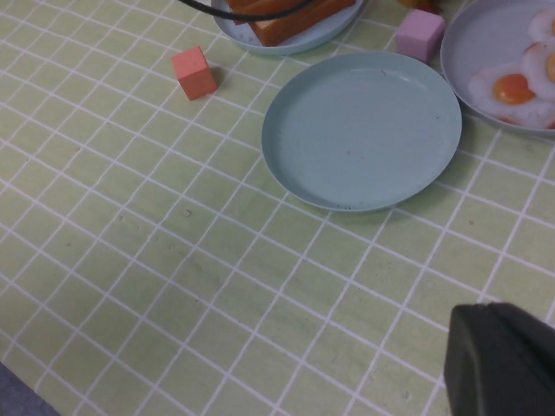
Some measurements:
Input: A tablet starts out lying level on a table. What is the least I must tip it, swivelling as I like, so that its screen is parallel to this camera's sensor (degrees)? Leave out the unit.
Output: 32
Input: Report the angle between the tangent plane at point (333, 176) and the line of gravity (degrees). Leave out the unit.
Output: 90
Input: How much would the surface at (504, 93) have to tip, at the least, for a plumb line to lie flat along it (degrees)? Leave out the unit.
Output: 82
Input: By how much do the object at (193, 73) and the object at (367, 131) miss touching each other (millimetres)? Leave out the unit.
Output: 77
